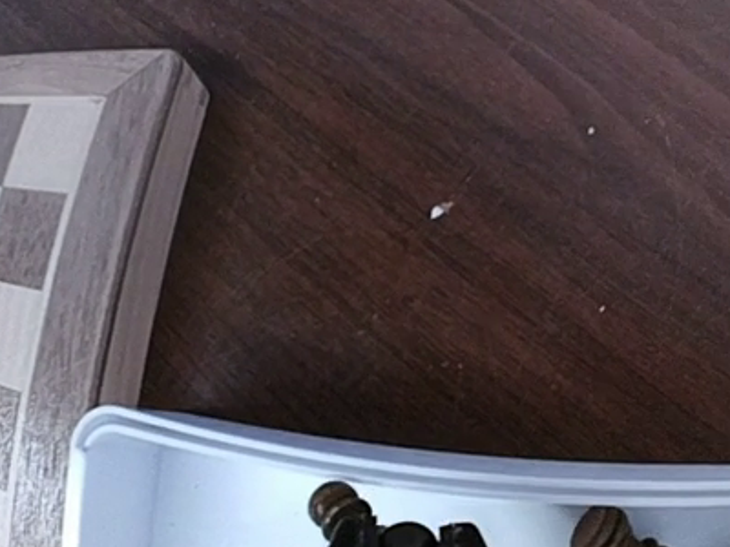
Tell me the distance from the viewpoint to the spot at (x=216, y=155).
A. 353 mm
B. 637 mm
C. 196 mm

C

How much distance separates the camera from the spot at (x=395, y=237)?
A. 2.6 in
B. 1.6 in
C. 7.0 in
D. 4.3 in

C

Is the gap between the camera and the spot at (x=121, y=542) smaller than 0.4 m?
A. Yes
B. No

A

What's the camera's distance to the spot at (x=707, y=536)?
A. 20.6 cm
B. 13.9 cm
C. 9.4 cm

B

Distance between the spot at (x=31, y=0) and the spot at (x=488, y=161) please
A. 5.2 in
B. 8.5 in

B

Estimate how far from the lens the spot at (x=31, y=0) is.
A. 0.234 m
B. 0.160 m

A

